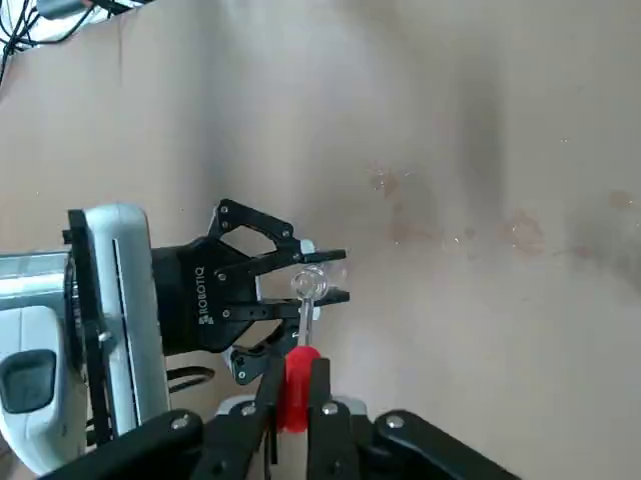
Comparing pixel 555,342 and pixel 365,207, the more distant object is pixel 365,207.
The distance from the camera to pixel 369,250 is 0.43 meters.
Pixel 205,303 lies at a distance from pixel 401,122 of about 0.28 meters.
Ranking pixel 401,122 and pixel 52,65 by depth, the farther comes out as pixel 52,65.
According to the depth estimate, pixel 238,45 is 0.49 meters from the camera.
